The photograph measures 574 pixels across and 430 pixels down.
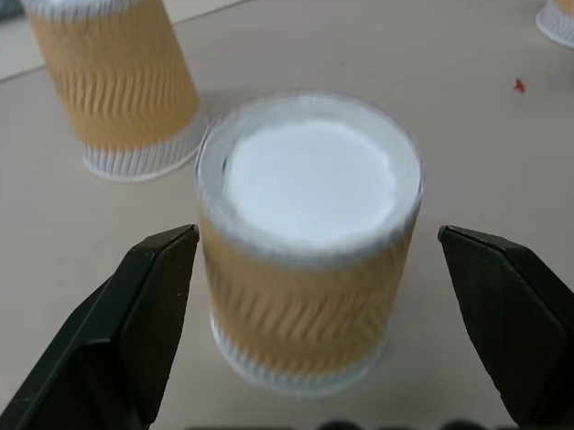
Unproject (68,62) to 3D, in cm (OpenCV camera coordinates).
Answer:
(-9.3, -6.5, 15.3)

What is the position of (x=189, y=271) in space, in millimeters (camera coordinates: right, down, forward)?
(-26, 15, 97)

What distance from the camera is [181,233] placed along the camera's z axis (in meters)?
0.094

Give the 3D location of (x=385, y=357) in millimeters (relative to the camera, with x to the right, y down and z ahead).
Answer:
(33, 48, 120)

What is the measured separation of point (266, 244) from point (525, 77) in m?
0.249

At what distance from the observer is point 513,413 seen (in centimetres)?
6.9

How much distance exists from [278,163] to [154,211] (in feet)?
0.338

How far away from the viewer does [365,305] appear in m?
0.095

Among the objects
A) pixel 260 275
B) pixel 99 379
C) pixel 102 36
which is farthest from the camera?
pixel 102 36

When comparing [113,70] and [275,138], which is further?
[113,70]

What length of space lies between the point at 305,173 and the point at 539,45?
277mm

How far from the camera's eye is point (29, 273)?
156 millimetres

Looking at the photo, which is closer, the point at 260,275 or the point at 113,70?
the point at 260,275

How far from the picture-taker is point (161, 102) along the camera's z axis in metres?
0.168

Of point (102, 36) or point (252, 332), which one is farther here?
point (102, 36)

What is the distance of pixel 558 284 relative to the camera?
67mm

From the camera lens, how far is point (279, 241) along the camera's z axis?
0.080 meters

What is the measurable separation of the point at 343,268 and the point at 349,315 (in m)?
0.020

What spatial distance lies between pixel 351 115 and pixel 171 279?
0.065 meters

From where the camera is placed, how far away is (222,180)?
0.091 metres

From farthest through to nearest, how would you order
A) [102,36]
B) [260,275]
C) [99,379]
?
1. [102,36]
2. [260,275]
3. [99,379]

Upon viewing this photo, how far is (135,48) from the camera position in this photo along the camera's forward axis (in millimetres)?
148

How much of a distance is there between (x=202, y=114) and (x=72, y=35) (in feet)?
0.238
